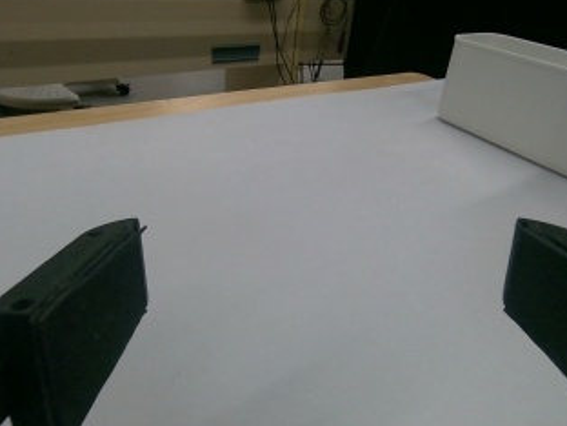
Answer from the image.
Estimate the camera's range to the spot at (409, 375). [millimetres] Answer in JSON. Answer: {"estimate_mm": 191}
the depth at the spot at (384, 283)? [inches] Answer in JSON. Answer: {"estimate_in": 10}
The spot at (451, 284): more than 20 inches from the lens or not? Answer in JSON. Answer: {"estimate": false}
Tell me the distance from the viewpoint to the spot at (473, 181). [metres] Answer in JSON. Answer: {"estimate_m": 0.36}
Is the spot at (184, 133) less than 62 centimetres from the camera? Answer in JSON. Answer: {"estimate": true}
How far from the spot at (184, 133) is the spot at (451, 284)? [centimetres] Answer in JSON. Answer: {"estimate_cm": 27}
